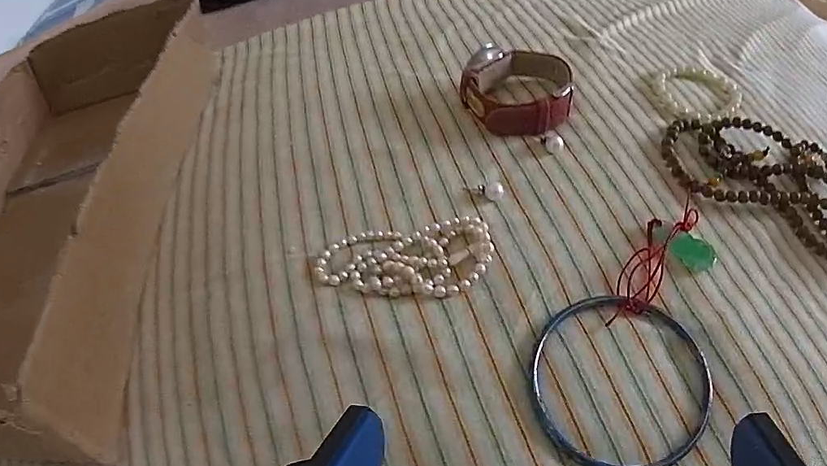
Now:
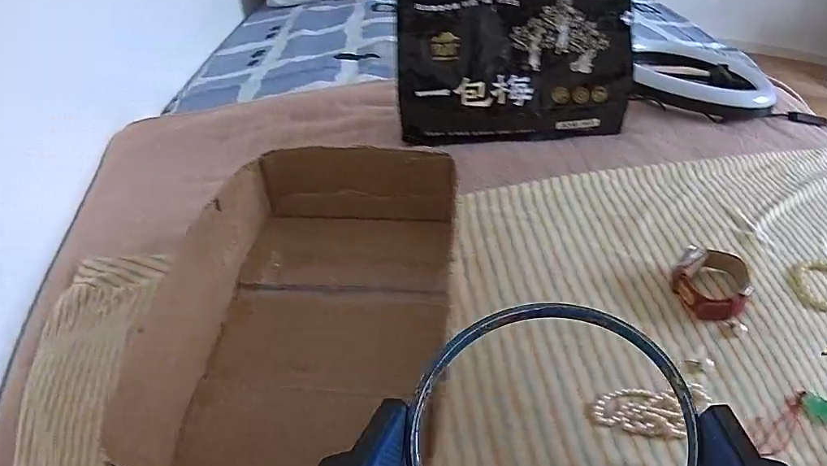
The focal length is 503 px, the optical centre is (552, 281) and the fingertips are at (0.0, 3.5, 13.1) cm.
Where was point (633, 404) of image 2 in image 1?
[372, 253]
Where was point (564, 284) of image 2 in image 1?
[319, 117]
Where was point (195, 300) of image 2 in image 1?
out of view
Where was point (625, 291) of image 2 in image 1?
[398, 115]
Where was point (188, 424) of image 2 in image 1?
out of view
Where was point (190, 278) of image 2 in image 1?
out of view
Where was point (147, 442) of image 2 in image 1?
out of view
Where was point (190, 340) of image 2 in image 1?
out of view
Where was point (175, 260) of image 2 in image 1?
out of view
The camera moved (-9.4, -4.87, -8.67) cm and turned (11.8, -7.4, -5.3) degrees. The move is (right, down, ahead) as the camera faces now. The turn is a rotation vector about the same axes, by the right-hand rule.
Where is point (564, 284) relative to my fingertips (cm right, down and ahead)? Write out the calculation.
Same point in image 1: (319, 117)
Lens distortion: too large to triangulate
Depth by eye ≈ 34.9 cm
Right of the camera = (x − centre x) × depth / focal length = (564 − 552) × 34.9 / 503 = 0.8 cm
Down from the camera = (y − centre y) × depth / focal length = (284 − 281) × 34.9 / 503 = 0.2 cm
Offset = (right, down, depth) − fingertips = (0.8, 0.2, 34.9) − (0.0, 3.5, 13.1) = (0.8, -3.3, 21.8) cm
Is that point where the fingertips would close? no
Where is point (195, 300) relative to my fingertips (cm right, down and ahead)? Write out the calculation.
Same point in image 1: out of view, so can't triangulate
Depth by eye ≈ 25.6 cm
Right of the camera ≈ -22.3 cm
Down from the camera ≈ 1.2 cm
Offset = (right, down, depth) − fingertips = (-22.3, 1.2, 25.6) − (0.0, 3.5, 13.1) = (-22.3, -2.3, 12.5) cm
Is that point where the fingertips would close? no
